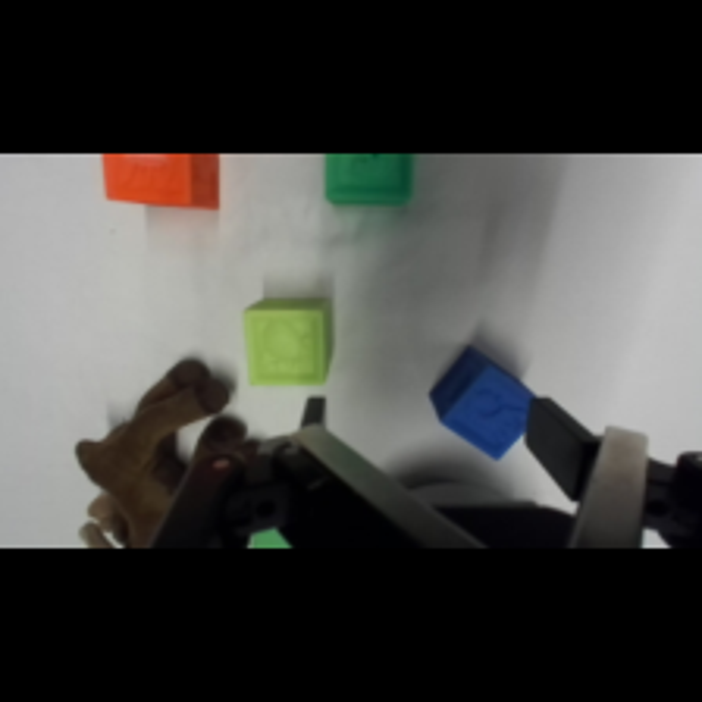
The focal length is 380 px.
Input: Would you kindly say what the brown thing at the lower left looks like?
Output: A brown toy animal
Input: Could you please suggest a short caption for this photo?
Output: Robot gripper above colourful blocks
Input: Is the brown toy @ x=158, y=455 out past 7 in from the camera?
Output: yes
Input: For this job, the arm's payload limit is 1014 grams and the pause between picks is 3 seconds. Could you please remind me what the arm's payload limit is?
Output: The arm's payload limit is 1014 grams.
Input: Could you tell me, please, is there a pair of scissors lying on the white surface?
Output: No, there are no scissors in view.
Input: Compute the depth of the green block @ x=371, y=177 in camera coordinates. Reply in plain English.
Output: Approximately 9.4 in.
